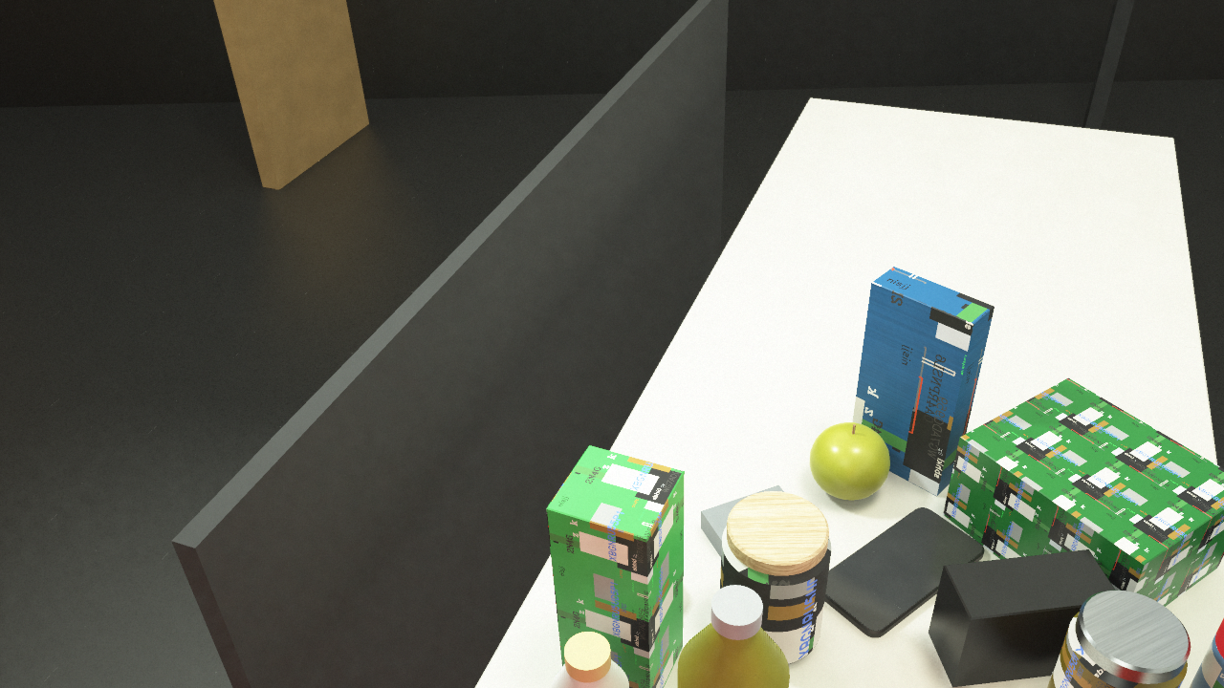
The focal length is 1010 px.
Along the viewing direction, how far away is the jar at (x=1123, y=645)? I need it in cm. Return JSON. Answer: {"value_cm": 65.7}
Distance between the box at (x=920, y=373) and point (x=807, y=602) please
I need it in cm. Return JSON. Answer: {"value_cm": 24.7}
Not the pixel distance, the real one: how far is the jar at (x=1123, y=645) from point (x=945, y=373)? I need it in cm. Return JSON. Answer: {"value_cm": 27.4}
Please tell me whether the box at (x=920, y=373) or the block at (x=1010, y=614) is farther from the camera. Return JSON. Answer: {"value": "box"}
Distance of point (x=514, y=462) from the lens? I need it in cm. Return JSON. Answer: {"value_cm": 117.6}
distance camera point (x=1018, y=478)
I need it in cm. Return JSON. Answer: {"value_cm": 82.1}
How far back from the lens is point (x=1198, y=474)? I need it in cm. Return JSON. Answer: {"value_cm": 81.7}
